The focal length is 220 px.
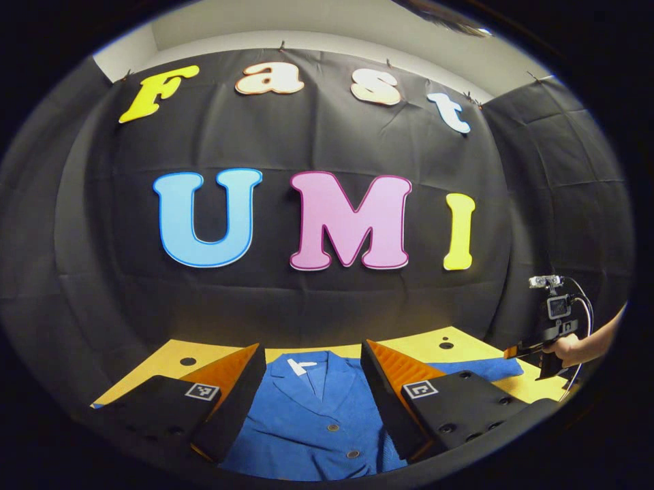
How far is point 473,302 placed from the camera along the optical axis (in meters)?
0.810

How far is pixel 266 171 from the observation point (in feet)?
1.805

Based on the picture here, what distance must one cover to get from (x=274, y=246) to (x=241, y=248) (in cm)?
9.2

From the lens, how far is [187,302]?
1.795ft

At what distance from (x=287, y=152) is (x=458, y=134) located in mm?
724

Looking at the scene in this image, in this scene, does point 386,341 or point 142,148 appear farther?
point 386,341

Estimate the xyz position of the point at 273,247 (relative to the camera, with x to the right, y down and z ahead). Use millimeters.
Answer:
(-147, 7, 584)

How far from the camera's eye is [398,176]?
0.637 metres

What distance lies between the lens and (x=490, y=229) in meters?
0.770

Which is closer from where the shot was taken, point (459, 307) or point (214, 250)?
point (214, 250)

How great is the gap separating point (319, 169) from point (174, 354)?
30.96 inches

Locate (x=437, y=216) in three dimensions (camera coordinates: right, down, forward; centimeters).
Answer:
(38.6, -11.5, 68.7)

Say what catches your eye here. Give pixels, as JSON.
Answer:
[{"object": "blue jacket", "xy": [317, 422]}]

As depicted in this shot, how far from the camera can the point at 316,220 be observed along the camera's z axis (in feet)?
1.954

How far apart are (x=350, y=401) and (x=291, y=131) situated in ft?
2.735

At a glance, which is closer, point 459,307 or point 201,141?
point 201,141

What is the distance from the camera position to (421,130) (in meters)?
0.643

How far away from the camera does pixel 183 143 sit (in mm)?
474
